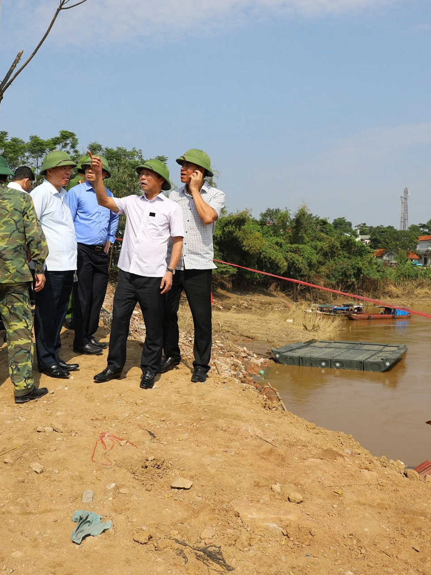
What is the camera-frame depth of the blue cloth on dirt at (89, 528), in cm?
263.7
